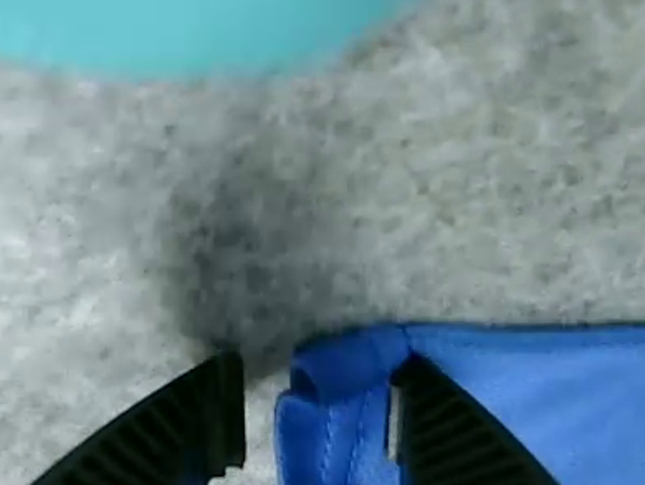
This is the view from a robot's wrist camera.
Tell me the distance from the viewpoint to the spot at (250, 477). In centimetres, please. No need to be exact. Format: JSON Answer: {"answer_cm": 15}
At what distance from the camera does the spot at (376, 0) appear, in centimetres? No need to be exact. Format: JSON Answer: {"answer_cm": 8}
Estimate depth: the spot at (377, 217). In centimetres, please. No need to be exact. Format: JSON Answer: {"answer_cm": 10}
From where this photo was taken, how far away is the spot at (528, 24), in centimetres? No need to be exact. Format: JSON Answer: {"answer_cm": 9}
dist the spot at (66, 168) to the spot at (376, 0), in centimetres? No need to be exact. Format: JSON Answer: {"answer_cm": 4}
In this picture, how far from the camera is the spot at (260, 141), in centimetres? No need to be exact. Format: JSON Answer: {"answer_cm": 9}
